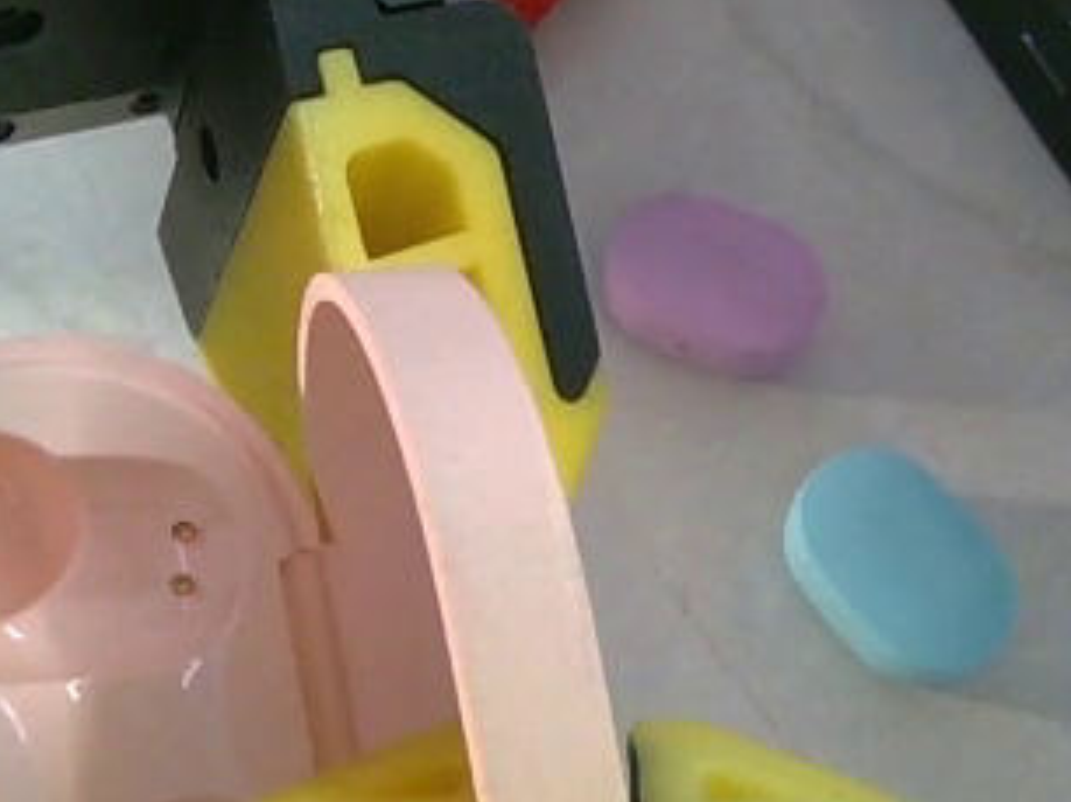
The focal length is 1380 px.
**If the wrist camera rolled 180 degrees about its lens axis, on which side of the blue pebble at pixel 894,562 would the purple pebble at pixel 712,285 appear, right or left?**
right

**If you spun the picture half a turn, which of the purple pebble at pixel 712,285 or the blue pebble at pixel 894,562 would sit lower in the frame?**
the purple pebble

**For the slowest grab of the purple pebble at pixel 712,285, should the gripper parked at the left or right edge of the picture be used?**
left

**If the picture loses rows of pixels from its bottom, does the blue pebble at pixel 894,562 outlast the purple pebble at pixel 712,285?**
no

